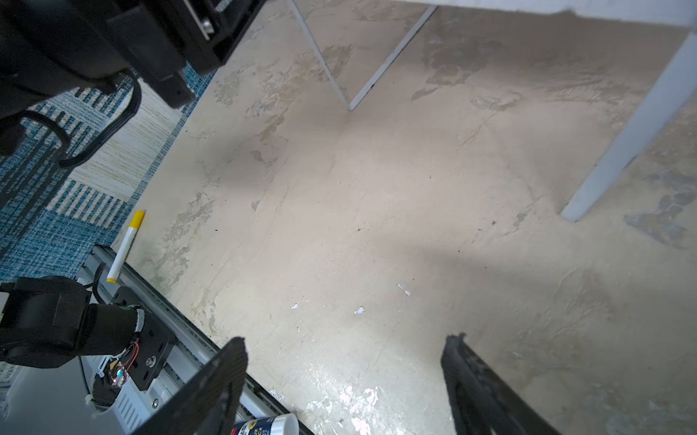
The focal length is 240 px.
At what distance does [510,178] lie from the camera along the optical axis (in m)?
0.235

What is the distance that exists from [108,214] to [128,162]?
0.405ft

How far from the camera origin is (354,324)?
0.246 metres

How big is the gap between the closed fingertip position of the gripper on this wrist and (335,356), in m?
0.170

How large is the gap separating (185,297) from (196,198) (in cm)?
17.2

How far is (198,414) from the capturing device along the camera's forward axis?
0.065 meters

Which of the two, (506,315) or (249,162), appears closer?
(506,315)

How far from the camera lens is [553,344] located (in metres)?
0.180

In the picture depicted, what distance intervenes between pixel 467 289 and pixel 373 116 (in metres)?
0.236

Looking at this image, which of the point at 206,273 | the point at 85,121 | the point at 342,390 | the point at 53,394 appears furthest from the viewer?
the point at 85,121

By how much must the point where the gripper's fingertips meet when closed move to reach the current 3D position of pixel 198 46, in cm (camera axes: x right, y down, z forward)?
(-7.4, -13.1, 3.1)

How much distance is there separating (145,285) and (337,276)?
1.228 ft

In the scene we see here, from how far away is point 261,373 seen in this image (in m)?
0.270

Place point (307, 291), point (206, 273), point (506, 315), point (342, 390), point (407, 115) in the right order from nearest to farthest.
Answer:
1. point (506, 315)
2. point (342, 390)
3. point (307, 291)
4. point (407, 115)
5. point (206, 273)

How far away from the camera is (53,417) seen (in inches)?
15.40

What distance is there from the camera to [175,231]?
0.446 metres

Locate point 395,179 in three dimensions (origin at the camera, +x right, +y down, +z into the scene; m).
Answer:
(0.059, -0.038, 0.288)

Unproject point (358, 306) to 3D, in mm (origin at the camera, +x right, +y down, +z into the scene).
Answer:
(14, 89, 252)

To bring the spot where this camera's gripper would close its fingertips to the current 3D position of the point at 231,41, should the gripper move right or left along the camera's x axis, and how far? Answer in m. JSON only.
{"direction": "left", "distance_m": 0.062}

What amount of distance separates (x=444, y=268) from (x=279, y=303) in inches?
7.45

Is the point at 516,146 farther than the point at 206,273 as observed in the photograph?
No

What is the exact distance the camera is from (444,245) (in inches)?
9.37

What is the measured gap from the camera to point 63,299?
293mm

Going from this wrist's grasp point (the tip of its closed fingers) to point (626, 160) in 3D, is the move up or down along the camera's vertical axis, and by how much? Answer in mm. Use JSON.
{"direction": "up", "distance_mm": 77}

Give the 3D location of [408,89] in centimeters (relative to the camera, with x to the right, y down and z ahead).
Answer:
(8.6, -15.8, 33.2)

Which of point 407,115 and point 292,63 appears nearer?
point 407,115

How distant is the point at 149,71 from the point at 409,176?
0.237 meters
